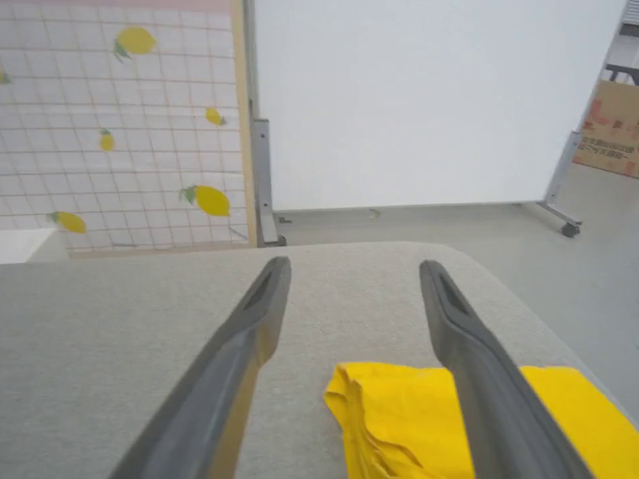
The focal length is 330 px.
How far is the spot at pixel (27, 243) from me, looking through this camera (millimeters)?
774 mm
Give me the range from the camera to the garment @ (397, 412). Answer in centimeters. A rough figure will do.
19 cm
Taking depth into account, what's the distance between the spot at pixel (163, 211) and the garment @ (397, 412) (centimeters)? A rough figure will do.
81 cm
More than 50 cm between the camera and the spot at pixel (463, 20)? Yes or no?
yes
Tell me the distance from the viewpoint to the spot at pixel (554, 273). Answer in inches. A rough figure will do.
38 in
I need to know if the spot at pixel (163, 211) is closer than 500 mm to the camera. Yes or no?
no
